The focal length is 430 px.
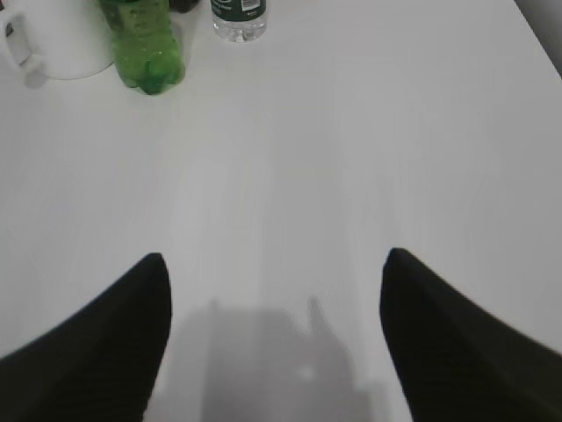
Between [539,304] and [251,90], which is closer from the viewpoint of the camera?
[539,304]

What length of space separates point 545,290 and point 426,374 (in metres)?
0.247

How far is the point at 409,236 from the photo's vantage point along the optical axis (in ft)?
1.025

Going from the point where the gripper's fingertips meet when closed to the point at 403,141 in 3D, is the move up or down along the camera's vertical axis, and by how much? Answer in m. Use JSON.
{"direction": "up", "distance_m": 0.070}

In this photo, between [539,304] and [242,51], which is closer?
[539,304]

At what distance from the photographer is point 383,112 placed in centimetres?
38.2

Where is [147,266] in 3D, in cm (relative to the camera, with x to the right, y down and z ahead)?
(-3.4, 1.8, 10.7)

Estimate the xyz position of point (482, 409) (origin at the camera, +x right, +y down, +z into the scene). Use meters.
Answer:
(0.031, 0.033, 0.068)

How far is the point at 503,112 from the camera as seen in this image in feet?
1.248

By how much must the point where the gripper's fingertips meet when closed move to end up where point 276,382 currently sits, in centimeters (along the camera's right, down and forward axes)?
(-0.3, 8.6, 13.7)

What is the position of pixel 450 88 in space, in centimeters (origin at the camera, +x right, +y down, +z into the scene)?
(15.4, -9.8, 39.8)

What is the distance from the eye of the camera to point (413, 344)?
99 millimetres

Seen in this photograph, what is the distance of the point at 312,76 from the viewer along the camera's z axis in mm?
409

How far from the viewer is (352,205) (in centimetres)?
32.7

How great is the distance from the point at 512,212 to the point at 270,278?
187 mm

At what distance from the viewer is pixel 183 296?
0.288m

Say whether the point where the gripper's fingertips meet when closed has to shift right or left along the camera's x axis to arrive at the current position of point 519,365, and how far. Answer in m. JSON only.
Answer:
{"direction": "right", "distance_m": 0.038}

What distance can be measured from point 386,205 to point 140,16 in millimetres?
244

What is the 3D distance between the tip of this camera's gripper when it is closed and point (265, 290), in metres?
0.173

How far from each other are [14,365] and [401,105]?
1.202 ft

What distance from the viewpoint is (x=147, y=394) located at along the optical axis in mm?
103

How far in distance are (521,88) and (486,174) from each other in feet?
0.370

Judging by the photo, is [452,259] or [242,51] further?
[242,51]

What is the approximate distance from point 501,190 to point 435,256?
83 mm

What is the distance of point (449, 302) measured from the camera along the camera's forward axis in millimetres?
89
